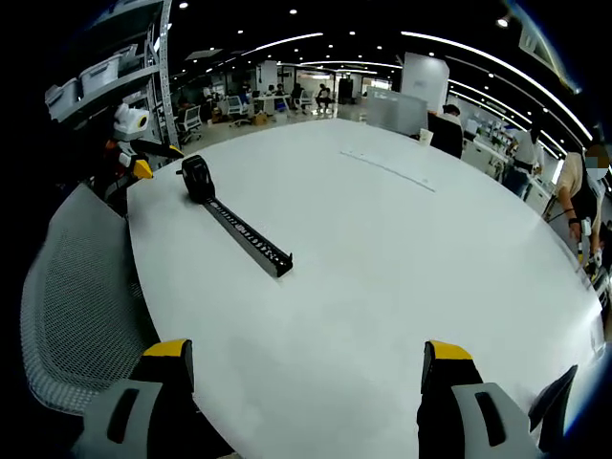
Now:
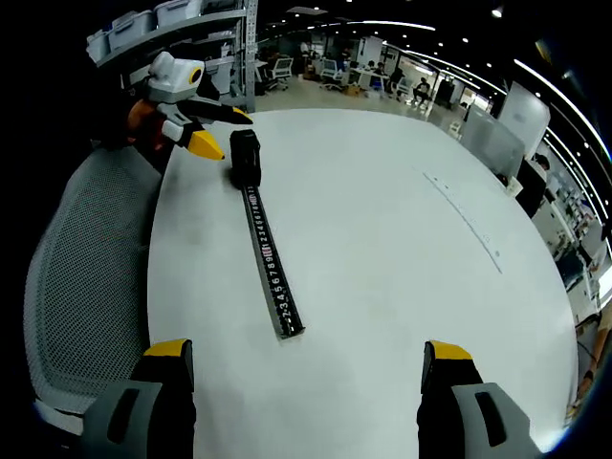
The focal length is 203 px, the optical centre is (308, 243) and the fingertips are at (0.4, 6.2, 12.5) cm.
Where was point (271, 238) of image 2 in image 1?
[241, 222]
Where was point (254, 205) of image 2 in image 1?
[217, 207]
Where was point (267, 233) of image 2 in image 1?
[238, 221]
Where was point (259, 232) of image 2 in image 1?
[232, 222]
